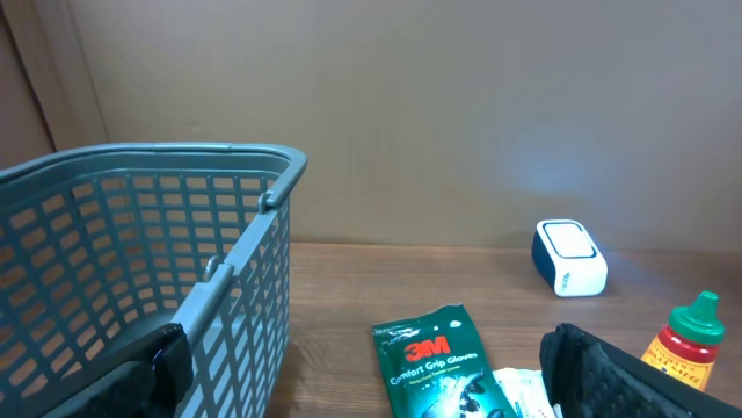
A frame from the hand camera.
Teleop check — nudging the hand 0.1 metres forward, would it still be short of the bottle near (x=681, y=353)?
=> yes
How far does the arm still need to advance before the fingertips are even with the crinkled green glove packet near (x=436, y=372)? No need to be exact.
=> ~25 centimetres
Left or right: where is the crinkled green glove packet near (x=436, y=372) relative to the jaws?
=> right
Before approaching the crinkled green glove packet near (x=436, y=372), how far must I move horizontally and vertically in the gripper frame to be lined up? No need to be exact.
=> 8 centimetres to the right; 30 centimetres down
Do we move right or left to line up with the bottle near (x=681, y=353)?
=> right
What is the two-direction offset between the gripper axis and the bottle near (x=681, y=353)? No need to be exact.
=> 28 centimetres to the right; 19 centimetres down
